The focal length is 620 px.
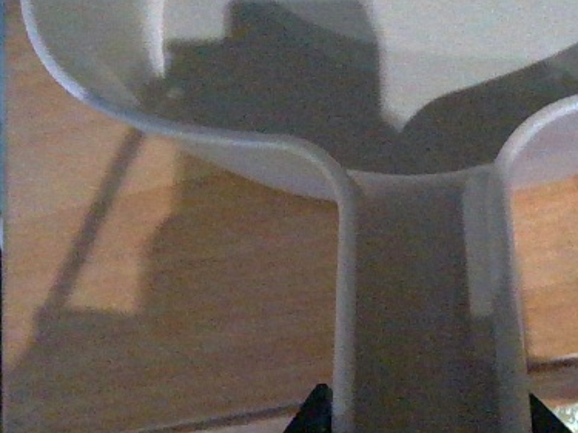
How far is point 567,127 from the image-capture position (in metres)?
0.099

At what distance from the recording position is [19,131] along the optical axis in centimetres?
22.0

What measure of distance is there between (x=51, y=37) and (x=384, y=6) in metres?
0.094

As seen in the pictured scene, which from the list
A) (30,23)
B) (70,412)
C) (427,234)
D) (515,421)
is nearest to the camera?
(515,421)

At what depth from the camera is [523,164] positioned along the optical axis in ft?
0.355

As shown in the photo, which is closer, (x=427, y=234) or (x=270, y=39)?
(x=427, y=234)

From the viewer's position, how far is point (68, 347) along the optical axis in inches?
7.60

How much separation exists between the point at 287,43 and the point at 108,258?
86 mm

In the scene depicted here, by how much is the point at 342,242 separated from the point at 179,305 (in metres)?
0.096

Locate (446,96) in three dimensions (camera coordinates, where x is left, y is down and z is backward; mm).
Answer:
(-45, -34, -174)

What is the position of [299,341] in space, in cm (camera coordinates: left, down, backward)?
(-0.3, 3.5, -16.9)

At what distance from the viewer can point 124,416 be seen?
18.1 cm

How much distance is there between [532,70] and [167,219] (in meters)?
0.115

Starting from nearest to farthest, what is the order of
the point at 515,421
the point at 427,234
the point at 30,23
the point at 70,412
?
the point at 515,421 → the point at 427,234 → the point at 30,23 → the point at 70,412

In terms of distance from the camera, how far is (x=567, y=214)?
6.07 inches

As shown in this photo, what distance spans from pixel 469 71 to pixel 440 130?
2.0 cm

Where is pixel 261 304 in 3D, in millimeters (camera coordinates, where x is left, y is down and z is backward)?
(8, 25, -176)

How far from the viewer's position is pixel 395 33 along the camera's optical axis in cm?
18.7

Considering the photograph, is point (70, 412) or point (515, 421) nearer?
point (515, 421)

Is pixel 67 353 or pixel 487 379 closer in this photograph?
pixel 487 379

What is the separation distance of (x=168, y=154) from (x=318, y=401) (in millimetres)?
127

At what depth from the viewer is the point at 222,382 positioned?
0.569 feet

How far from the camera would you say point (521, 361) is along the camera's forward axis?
3.22 inches
